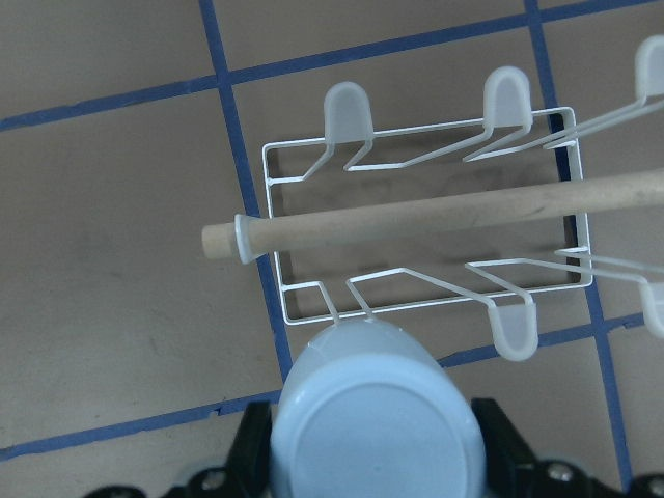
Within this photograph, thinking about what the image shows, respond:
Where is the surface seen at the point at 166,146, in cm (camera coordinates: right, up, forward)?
(-12.3, 7.5, 35.3)

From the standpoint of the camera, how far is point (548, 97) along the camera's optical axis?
0.356 m

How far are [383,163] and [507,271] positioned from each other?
0.123 metres

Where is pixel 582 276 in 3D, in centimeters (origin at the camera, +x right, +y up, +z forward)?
(18.5, -2.1, 36.0)

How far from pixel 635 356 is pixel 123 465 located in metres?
0.394

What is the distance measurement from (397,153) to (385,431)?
0.820 feet

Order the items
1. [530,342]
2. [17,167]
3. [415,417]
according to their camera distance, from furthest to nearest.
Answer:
1. [17,167]
2. [530,342]
3. [415,417]

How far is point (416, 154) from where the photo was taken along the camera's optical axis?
0.355 meters

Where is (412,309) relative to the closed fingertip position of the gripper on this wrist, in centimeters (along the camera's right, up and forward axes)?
(4.7, 1.2, 20.0)

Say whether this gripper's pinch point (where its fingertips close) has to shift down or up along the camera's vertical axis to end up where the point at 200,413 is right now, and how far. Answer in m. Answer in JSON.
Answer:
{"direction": "down", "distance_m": 0.065}

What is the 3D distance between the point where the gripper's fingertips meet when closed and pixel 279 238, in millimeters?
73

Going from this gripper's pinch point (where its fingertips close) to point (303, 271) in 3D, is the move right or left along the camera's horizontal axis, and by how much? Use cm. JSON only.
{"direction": "left", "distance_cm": 3.4}

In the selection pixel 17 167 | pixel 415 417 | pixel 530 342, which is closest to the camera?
pixel 415 417

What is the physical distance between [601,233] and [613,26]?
15.4 cm

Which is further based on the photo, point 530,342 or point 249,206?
point 249,206

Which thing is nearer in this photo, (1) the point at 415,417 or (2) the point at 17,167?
(1) the point at 415,417

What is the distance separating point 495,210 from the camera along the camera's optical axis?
186 mm

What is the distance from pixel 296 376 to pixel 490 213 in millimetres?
96

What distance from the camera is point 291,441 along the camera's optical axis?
13.4 cm

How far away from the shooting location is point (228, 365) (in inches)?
14.13

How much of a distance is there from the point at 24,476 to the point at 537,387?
391 mm

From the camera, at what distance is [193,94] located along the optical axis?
0.352 m

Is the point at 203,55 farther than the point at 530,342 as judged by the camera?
Yes

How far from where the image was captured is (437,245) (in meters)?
0.358

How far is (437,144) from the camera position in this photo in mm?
355

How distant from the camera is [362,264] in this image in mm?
357

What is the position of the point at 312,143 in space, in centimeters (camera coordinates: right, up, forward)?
(-1.6, 7.7, 35.1)
